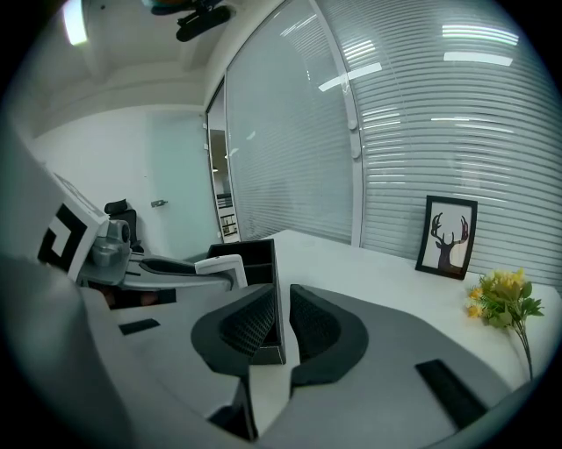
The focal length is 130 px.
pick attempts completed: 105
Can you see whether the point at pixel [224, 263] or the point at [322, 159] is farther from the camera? point at [322, 159]
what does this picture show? it shows a robot gripper over a white table in a room with big glass panels and blinds.
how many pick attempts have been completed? 105 pick attempts have been completed.
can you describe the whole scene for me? a wide-angle view looks past dark gripper fingers at a white tabletop in a bright office-like room, with a black open container between them. a framed picture and some yellow flowers sit on the right, in front of glass panels with closed blinds. on the left there's another robot arm, with a frosted glass door and a black chair further back.
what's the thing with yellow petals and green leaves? it's a small bunch of flowers.
